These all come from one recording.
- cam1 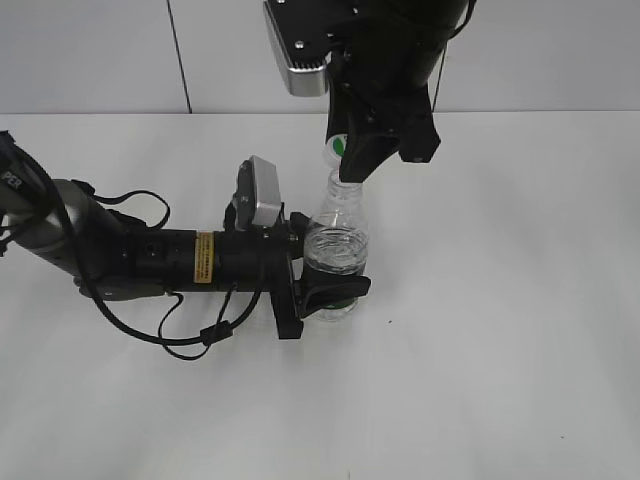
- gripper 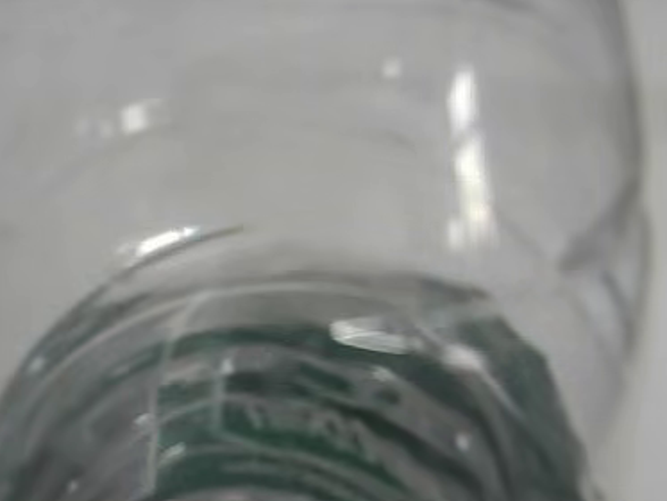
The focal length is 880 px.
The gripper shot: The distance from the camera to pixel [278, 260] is twenty-eight centimetres.
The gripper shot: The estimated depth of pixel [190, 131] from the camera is thirty-four centimetres.
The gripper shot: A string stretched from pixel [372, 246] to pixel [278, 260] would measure three centimetres.
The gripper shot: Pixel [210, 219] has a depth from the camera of twenty-nine centimetres.
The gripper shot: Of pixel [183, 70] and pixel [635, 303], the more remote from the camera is pixel [183, 70].
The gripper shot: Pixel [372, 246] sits twenty-nine centimetres from the camera.
